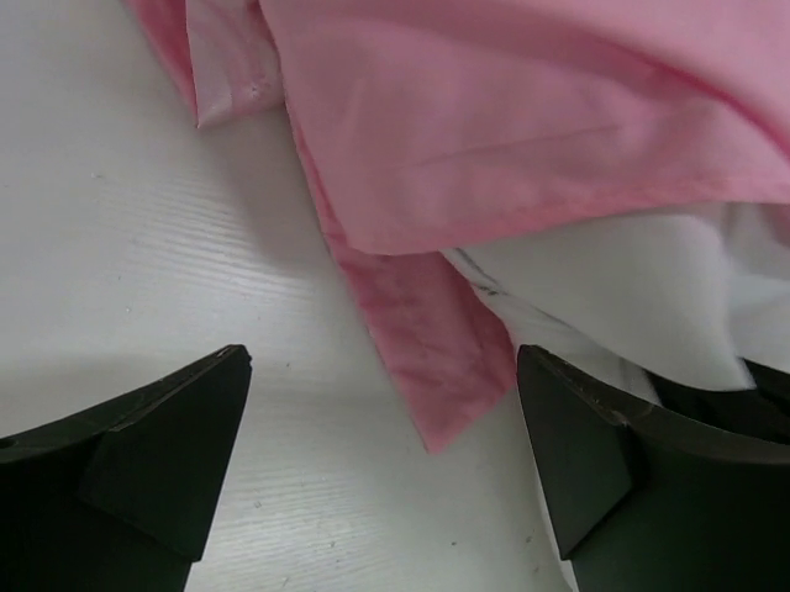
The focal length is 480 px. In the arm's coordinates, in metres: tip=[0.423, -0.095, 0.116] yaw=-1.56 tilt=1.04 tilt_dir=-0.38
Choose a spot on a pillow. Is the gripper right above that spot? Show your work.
Pillow: pixel (617, 296)
Spot straight below the gripper: (273, 342)
Error right in the image: about 0.078 m
Error up in the image: about 0.018 m
Image right, in the arm's axes = (cos(yaw), sin(yaw)) = (cos(-1.56), sin(-1.56)) = (0.011, -1.000)
Image up, in the arm's axes = (-sin(yaw), cos(yaw)) = (1.000, 0.011)
Move = error right * image right + error up * image up = 0.078 * (0.011, -1.000) + 0.018 * (1.000, 0.011) = (0.019, -0.078) m
Target = tip + move = (0.423, -0.095) + (0.019, -0.078) = (0.442, -0.173) m
Length of the move = sqrt(0.019^2 + (-0.078)^2) = 0.080 m
Lined up (within 0.02 m)? 0.080 >= 0.02, so no
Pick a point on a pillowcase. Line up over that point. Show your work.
Pillowcase: pixel (432, 358)
Spot straight below the gripper: (273, 342)
Error right in the image: about 0.097 m
Error up in the image: about -0.012 m
Image right, in the arm's axes = (cos(yaw), sin(yaw)) = (cos(-1.56), sin(-1.56)) = (0.011, -1.000)
Image up, in the arm's axes = (-sin(yaw), cos(yaw)) = (1.000, 0.011)
Move = error right * image right + error up * image up = 0.097 * (0.011, -1.000) + (-0.012) * (1.000, 0.011) = (-0.011, -0.097) m
Target = tip + move = (0.423, -0.095) + (-0.011, -0.097) = (0.412, -0.192) m
Length of the move = sqrt((-0.011)^2 + (-0.097)^2) = 0.098 m
Already lined up (within 0.02 m)? 0.098 >= 0.02, so no
